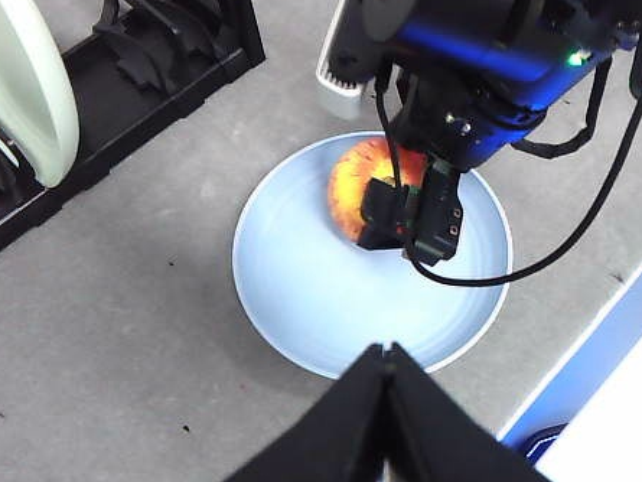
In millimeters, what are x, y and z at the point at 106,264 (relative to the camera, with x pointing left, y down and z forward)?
(159, 18, 507)

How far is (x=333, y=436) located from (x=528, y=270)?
1.152ft

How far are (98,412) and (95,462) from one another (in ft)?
0.106

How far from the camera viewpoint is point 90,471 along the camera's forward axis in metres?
0.441

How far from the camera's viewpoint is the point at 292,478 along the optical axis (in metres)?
0.082

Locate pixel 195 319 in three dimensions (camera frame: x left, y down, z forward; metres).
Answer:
(0.089, 0.056, 0.480)

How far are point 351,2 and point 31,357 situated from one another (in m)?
0.332

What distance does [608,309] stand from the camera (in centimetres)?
44.8

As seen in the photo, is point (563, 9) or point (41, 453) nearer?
point (563, 9)

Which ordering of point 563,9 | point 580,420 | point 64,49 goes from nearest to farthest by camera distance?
point 563,9 → point 580,420 → point 64,49

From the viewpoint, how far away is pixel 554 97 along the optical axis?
12.26 inches

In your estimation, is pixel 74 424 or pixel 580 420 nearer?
pixel 580 420

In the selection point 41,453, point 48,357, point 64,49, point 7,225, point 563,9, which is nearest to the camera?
point 563,9

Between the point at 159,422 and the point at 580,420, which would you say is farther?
the point at 159,422

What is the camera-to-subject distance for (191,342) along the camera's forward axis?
473 mm

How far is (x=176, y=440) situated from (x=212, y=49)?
0.316 m

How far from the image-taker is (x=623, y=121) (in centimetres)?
51.9

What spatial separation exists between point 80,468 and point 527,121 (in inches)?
13.81

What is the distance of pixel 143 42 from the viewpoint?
0.574 meters

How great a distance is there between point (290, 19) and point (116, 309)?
11.79 inches

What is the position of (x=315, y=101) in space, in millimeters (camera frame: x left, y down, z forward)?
(5, -118, 557)

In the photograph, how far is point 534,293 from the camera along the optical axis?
46.1 cm

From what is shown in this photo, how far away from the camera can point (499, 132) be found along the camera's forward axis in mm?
336
